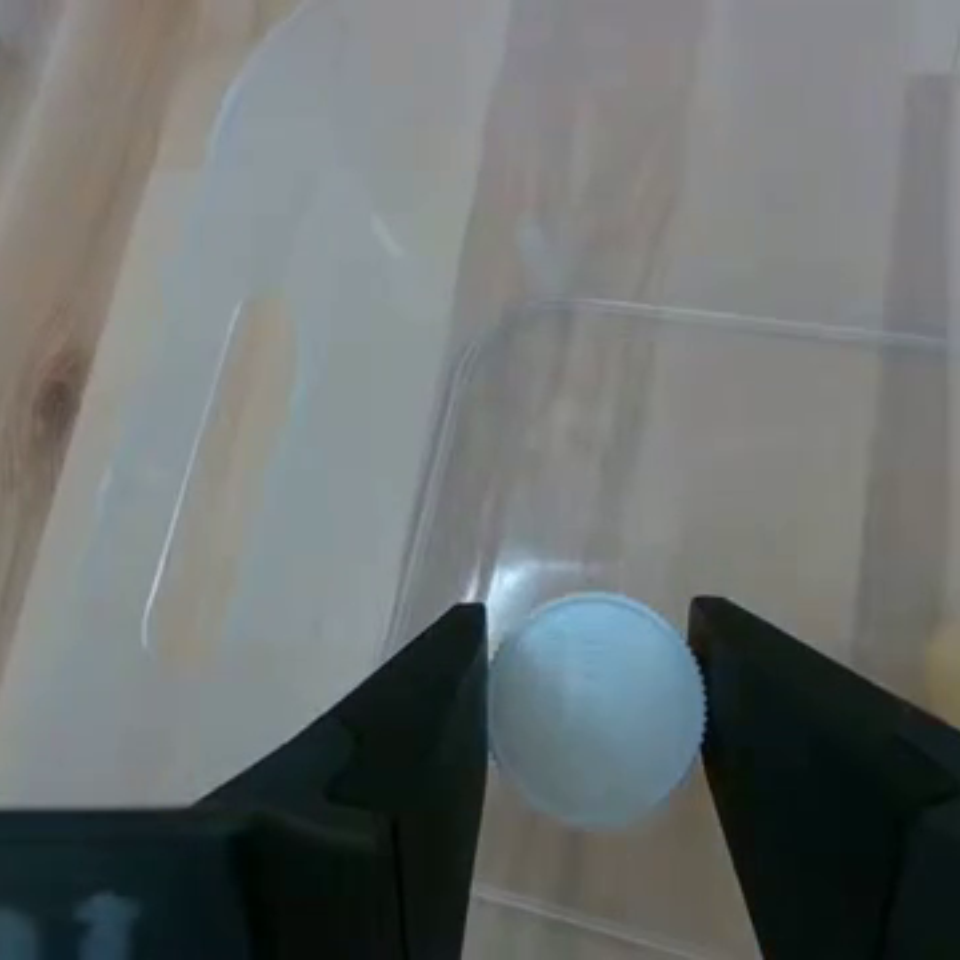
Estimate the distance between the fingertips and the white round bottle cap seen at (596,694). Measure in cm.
1.2 centimetres
